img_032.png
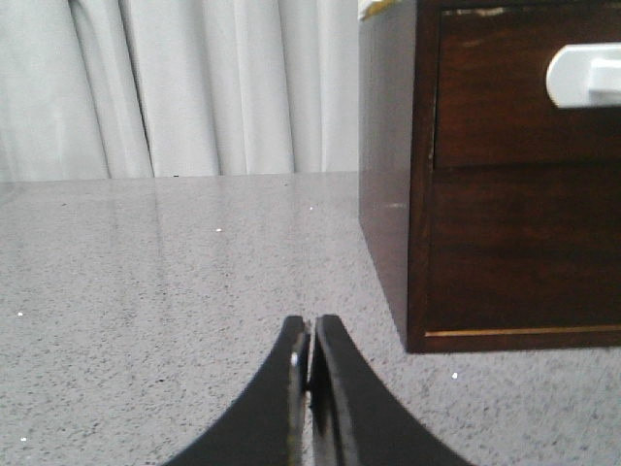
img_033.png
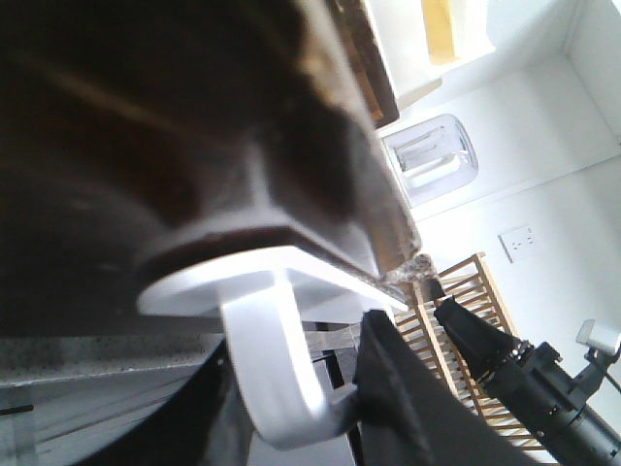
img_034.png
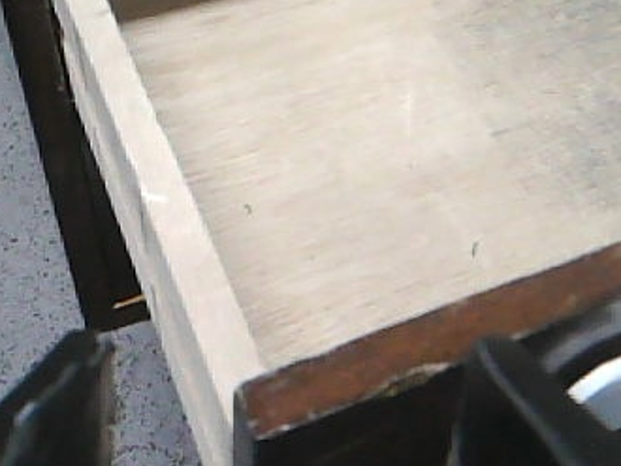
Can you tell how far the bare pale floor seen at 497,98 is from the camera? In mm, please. The bare pale floor seen at 497,98 has a depth from the camera of 287mm.
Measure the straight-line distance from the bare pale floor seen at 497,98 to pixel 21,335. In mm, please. Measured in 3D, the distance from the bare pale floor seen at 497,98 to pixel 21,335 is 203mm.
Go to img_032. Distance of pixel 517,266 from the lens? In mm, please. Pixel 517,266 is at a depth of 284mm.
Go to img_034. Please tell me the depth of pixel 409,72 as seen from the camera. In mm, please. The range from the camera to pixel 409,72 is 293mm.
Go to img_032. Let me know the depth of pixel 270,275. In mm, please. Pixel 270,275 appears at a camera distance of 419mm.
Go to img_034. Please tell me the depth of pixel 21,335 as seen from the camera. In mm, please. The photo places pixel 21,335 at a depth of 364mm.
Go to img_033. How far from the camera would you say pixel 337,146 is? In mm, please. In camera coordinates, pixel 337,146 has a depth of 79mm.
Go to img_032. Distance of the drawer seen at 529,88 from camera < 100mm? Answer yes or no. No
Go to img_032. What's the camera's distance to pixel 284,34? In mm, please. Seen from the camera, pixel 284,34 lies at a depth of 724mm.
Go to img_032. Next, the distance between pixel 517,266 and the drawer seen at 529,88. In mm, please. Taking depth into account, pixel 517,266 and the drawer seen at 529,88 are 102mm apart.
